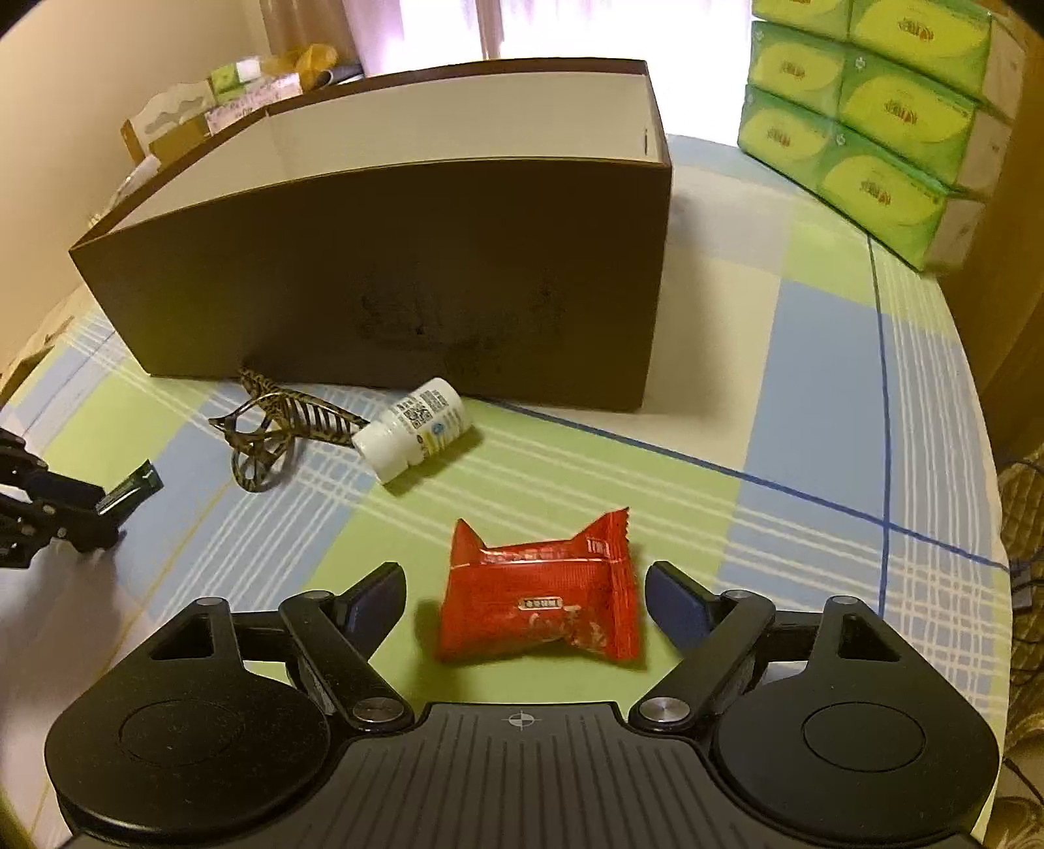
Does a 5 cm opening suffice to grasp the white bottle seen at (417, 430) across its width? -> Yes.
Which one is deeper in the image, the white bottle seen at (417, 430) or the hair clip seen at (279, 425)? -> hair clip
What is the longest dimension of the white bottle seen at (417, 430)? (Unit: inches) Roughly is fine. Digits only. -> 2
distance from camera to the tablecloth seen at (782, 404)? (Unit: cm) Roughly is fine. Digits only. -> 21
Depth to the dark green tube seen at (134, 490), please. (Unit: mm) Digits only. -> 202
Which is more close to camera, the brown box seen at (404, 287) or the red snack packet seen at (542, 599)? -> red snack packet
